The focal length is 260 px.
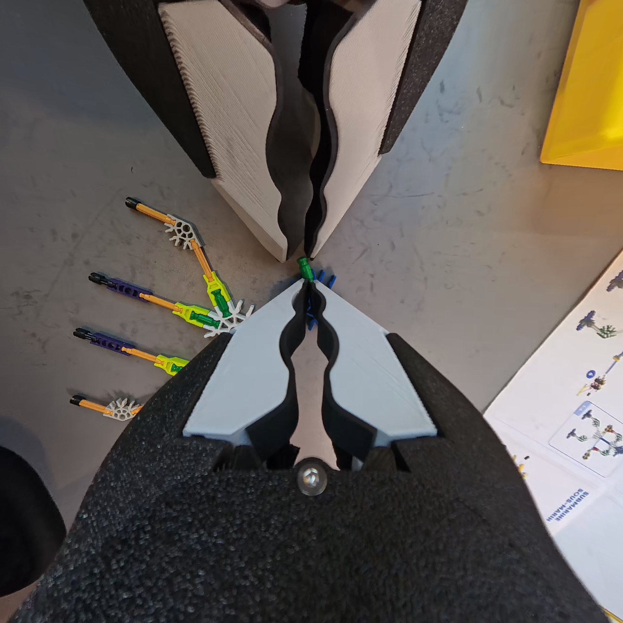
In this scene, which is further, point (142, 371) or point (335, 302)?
point (142, 371)

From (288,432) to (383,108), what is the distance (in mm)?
108

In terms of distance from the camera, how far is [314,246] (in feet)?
0.44

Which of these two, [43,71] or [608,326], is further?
[608,326]

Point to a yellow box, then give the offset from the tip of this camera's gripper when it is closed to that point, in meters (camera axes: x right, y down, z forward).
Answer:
(590,84), offset (0.117, -0.081, -0.043)

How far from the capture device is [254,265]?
15.7cm

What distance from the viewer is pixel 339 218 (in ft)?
0.40

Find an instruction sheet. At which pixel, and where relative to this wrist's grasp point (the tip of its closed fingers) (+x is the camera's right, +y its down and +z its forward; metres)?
(573, 438), offset (0.210, 0.116, 0.057)

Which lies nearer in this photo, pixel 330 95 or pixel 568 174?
pixel 330 95

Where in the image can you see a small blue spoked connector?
[322, 274]

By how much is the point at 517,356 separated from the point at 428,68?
186 millimetres

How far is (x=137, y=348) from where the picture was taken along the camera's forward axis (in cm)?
16.5

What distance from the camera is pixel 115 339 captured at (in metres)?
0.16

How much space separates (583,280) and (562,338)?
0.04 m

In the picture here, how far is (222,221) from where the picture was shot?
149 mm

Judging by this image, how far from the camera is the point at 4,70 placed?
0.12 m

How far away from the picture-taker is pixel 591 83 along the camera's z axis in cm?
10.9

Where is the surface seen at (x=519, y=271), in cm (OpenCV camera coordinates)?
(13.5, -2.6, 17.0)

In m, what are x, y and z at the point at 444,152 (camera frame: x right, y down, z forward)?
(0.075, -0.090, 0.148)

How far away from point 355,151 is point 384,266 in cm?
7.8
